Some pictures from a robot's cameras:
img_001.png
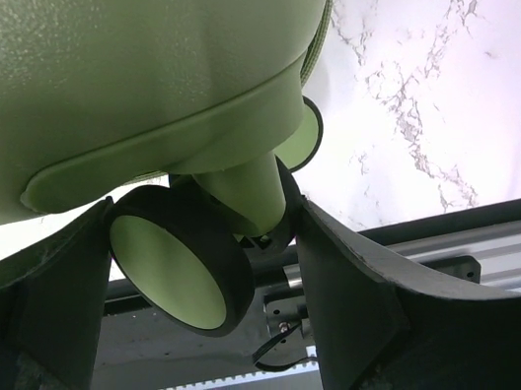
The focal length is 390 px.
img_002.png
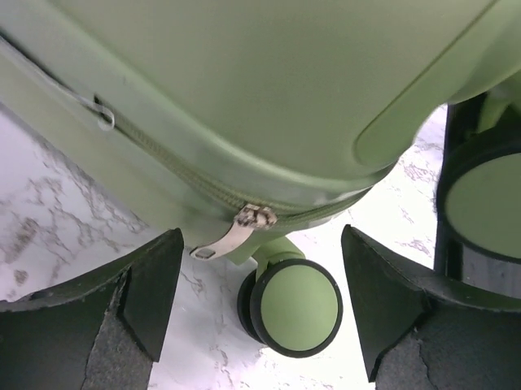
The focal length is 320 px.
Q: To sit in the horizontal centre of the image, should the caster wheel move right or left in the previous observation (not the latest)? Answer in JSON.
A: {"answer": "right"}
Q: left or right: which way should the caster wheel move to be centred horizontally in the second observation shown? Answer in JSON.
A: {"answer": "left"}
